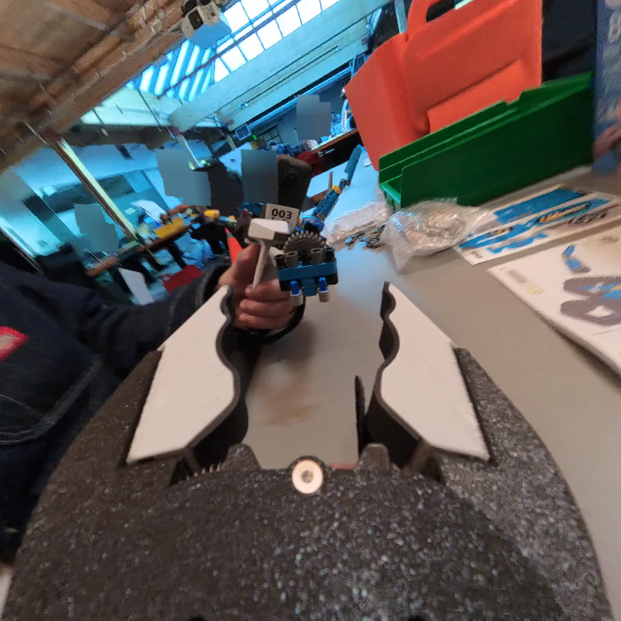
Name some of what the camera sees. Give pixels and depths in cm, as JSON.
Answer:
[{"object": "grey table", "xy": [453, 302], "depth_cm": 27.2}, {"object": "green bin", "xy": [487, 161], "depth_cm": 38.4}]

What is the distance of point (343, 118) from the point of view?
3496 millimetres

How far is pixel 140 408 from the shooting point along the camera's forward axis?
69mm

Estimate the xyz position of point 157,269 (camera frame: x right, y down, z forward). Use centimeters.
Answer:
(-255.5, -69.1, 436.5)

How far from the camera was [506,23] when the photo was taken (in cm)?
46.4

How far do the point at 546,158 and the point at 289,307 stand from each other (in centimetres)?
44.0

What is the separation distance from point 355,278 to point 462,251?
0.471 feet

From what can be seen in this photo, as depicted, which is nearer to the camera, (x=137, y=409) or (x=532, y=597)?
(x=532, y=597)

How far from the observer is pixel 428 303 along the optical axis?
0.286m

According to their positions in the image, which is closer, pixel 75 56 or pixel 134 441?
pixel 134 441

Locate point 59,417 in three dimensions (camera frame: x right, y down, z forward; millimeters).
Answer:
(-232, 99, 242)

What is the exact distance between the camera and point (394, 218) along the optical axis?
0.404 metres

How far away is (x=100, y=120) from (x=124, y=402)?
705.5cm

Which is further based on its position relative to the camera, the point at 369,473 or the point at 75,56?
the point at 75,56

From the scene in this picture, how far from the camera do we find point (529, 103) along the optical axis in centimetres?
48.0

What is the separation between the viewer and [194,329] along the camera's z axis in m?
0.098

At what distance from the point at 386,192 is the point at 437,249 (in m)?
0.236

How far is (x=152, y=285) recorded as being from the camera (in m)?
4.088
